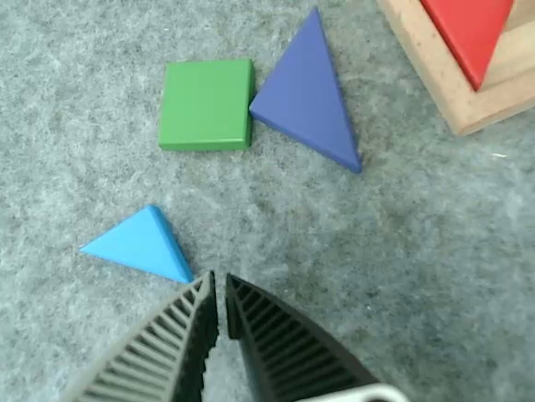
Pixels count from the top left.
| distance from camera to the green square at pixel (205,103) | 6.3in |
| estimated width of the green square at pixel (205,103) | 1.4in |
